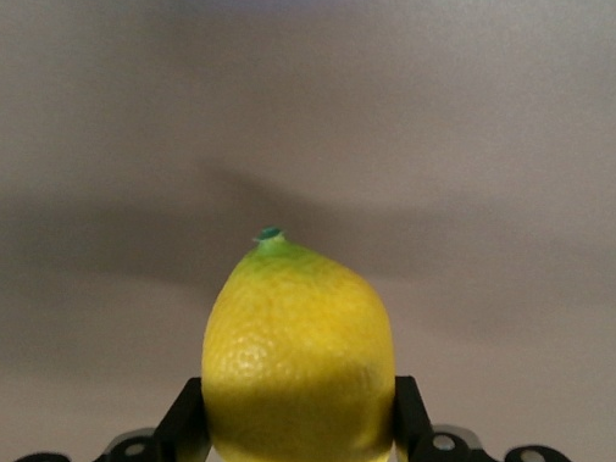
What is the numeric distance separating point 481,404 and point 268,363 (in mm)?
196

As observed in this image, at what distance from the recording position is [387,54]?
183 millimetres

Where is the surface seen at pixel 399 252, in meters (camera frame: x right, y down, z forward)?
(0.044, 0.011, 0.226)

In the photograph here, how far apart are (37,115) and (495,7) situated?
7.66 inches

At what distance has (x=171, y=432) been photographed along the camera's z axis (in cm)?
12.4

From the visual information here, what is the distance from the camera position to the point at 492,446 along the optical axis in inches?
11.42

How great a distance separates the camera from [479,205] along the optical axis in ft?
0.690

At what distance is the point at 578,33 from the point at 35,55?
0.708ft

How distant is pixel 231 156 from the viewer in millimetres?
210

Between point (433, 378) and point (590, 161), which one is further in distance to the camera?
point (433, 378)

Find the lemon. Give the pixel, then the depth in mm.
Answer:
(298, 355), 125 mm

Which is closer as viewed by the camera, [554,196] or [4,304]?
[554,196]

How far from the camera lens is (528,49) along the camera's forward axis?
177 millimetres

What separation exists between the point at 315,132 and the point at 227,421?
0.120m

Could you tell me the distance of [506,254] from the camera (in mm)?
222

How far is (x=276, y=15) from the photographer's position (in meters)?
0.180

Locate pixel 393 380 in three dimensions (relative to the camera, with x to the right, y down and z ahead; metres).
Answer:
(0.026, 0.045, 0.142)
